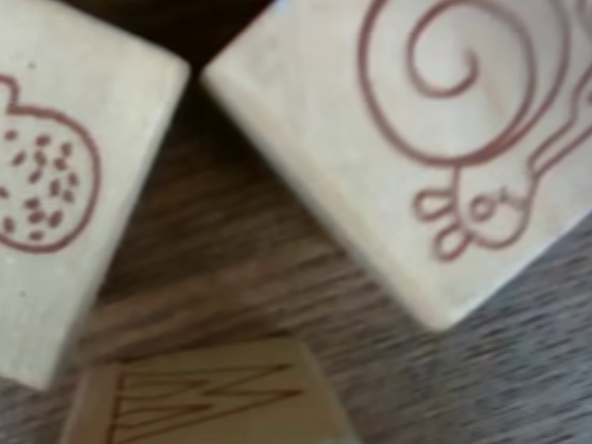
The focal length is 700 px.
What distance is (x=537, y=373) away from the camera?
98 mm

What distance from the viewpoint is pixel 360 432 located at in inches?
3.75

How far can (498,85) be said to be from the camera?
5.8cm

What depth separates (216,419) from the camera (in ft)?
0.226

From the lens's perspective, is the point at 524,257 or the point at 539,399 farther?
the point at 539,399

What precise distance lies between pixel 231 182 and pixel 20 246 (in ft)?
0.117

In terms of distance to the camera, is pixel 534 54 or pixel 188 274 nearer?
pixel 534 54

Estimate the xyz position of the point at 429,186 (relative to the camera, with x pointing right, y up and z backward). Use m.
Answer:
(0.011, 0.003, -0.059)

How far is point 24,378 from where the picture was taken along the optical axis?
2.24 inches

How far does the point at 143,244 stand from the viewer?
8.6cm

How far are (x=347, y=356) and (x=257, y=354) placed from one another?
0.014 m

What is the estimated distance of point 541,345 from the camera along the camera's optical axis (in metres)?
0.097

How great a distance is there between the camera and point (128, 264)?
86 mm

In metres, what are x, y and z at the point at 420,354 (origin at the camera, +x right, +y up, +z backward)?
(0.016, -0.018, -0.095)

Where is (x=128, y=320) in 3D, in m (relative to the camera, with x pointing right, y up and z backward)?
(-0.022, -0.013, -0.087)

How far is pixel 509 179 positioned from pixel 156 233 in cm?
4.4

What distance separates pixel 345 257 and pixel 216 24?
3.2 cm

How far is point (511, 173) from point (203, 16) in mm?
41

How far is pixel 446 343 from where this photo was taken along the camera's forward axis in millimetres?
95

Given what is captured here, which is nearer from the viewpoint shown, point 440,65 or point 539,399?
point 440,65
